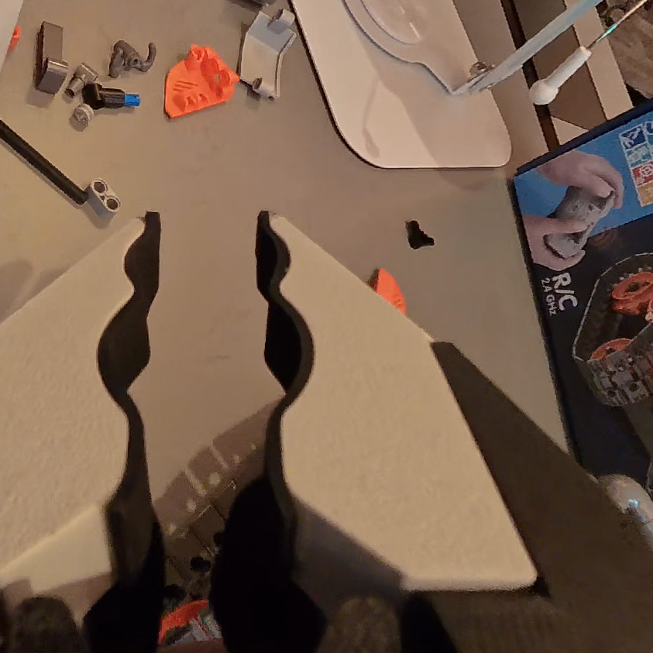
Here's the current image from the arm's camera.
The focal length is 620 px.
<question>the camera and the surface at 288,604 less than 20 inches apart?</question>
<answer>yes</answer>
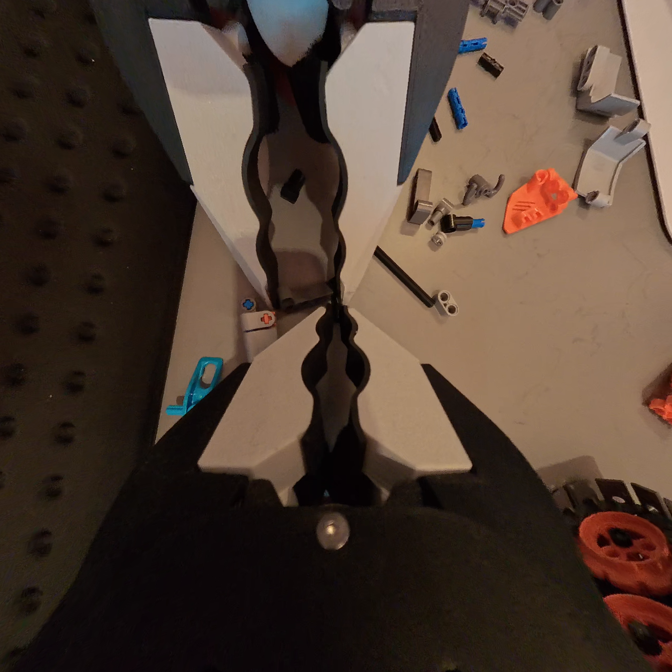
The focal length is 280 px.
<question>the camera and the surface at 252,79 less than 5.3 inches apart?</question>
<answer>yes</answer>
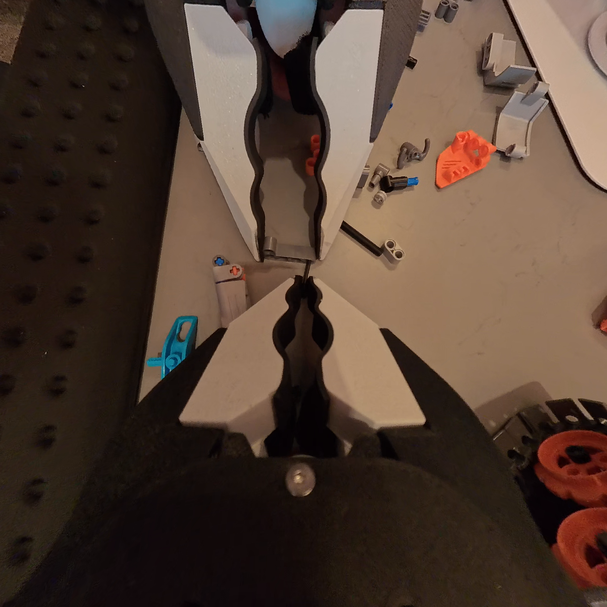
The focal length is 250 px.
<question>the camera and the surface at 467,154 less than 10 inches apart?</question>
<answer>yes</answer>
